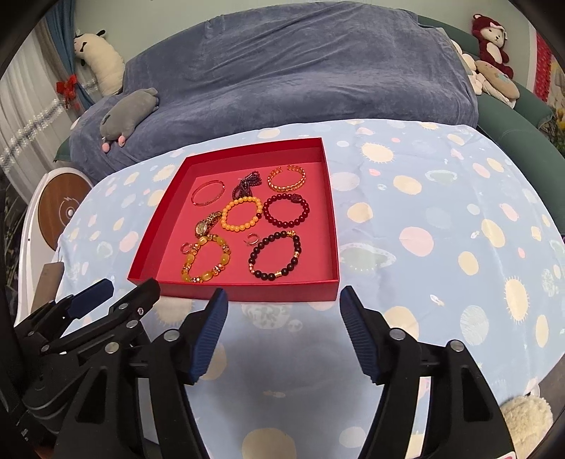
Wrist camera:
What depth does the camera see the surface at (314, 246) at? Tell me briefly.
Measured from the camera, the surface at (314, 246) is 257mm away.

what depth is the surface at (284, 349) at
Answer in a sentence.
In camera coordinates, the surface at (284, 349) has a depth of 194mm.

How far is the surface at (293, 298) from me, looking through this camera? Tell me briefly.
The camera is separated from the surface at (293, 298) by 212mm.

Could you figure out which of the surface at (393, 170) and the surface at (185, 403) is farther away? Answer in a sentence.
Between the surface at (393, 170) and the surface at (185, 403), the one lying at greater depth is the surface at (393, 170).

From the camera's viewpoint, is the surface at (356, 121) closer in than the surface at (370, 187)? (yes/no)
no

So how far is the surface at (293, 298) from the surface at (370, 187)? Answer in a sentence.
Measured point to point, the surface at (293, 298) and the surface at (370, 187) are 201mm apart.

